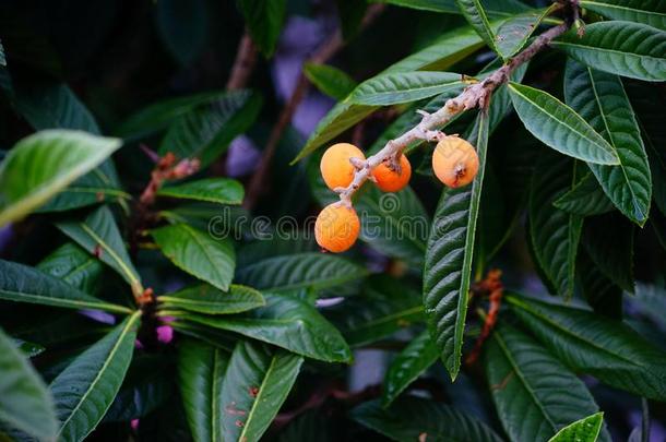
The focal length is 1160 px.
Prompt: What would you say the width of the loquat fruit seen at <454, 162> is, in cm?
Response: around 3.4 cm

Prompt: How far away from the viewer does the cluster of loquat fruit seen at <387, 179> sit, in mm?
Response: around 801 mm

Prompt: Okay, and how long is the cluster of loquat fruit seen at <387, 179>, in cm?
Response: around 12.0 cm

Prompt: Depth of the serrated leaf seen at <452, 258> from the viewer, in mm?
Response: around 848 mm

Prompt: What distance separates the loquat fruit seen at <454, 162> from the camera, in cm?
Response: around 76.0 cm

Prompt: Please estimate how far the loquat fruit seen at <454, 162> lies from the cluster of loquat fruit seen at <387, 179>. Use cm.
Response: around 6.0 cm

